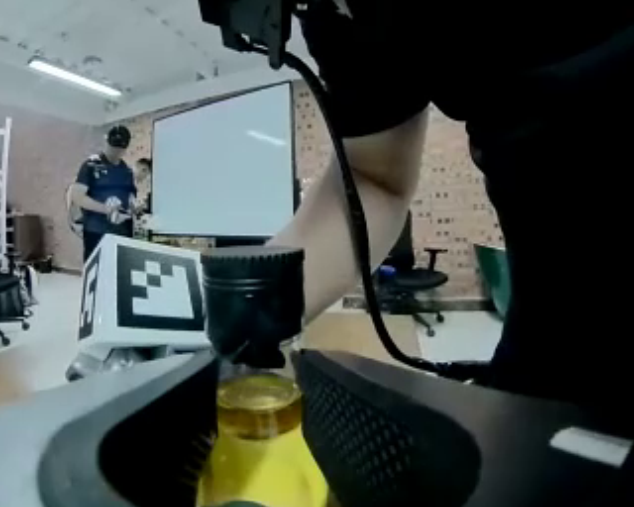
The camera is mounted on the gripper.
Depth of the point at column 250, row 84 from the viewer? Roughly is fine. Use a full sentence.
From the lens, the point at column 250, row 84 is about 122 in away.
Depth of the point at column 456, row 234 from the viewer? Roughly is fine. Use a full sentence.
From the lens, the point at column 456, row 234 is about 113 in away.
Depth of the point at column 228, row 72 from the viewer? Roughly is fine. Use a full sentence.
From the lens, the point at column 228, row 72 is about 129 in away.
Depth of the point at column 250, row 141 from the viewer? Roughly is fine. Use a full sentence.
From the lens, the point at column 250, row 141 is about 63 in away.
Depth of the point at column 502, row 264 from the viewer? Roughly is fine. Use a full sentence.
From the lens, the point at column 502, row 264 is about 94 in away.
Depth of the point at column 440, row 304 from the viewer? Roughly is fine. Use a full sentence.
From the lens, the point at column 440, row 304 is about 115 in away.
